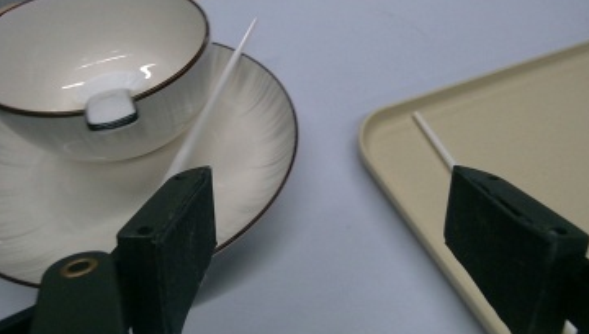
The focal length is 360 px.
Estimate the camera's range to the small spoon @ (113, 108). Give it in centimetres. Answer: 12.9 cm
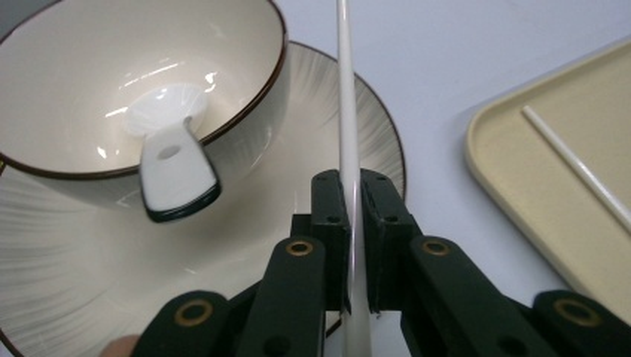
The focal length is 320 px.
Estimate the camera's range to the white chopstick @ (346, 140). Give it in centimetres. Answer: 11.5 cm
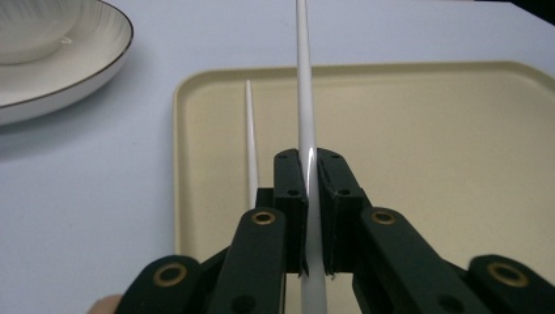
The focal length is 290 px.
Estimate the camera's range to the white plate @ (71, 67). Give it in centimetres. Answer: 22.7 cm
